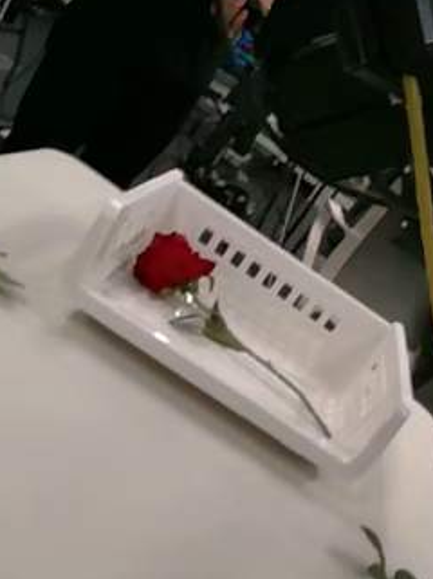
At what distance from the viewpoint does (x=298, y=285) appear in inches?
36.61

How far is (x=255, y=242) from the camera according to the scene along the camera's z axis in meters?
0.929

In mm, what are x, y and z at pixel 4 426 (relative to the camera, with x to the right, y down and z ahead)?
(-161, 105, 546)

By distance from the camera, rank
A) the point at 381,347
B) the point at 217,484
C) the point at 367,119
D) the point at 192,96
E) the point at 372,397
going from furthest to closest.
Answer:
the point at 192,96
the point at 381,347
the point at 372,397
the point at 217,484
the point at 367,119

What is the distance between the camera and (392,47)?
17.6cm

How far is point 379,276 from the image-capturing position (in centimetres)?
219.3

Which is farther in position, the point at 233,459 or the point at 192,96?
the point at 192,96

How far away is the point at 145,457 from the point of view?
60.5cm

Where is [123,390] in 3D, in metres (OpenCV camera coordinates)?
(-0.087, 0.096, 0.672)

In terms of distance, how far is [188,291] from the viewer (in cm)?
86.2

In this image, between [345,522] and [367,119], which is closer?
[367,119]

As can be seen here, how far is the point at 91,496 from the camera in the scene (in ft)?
1.739

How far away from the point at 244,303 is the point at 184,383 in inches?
8.76

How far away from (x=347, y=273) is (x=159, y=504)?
174.4 cm

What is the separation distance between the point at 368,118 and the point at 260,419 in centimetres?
51.3

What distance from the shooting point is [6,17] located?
2186 mm

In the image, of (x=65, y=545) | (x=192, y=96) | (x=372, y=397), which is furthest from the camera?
(x=192, y=96)

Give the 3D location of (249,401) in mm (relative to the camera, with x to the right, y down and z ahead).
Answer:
(34, 112, 702)

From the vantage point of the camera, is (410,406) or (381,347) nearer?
(410,406)

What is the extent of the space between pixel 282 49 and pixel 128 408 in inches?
18.25

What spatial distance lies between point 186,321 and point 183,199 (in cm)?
18.0

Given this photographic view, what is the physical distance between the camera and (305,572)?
0.589 meters

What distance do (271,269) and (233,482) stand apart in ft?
1.166
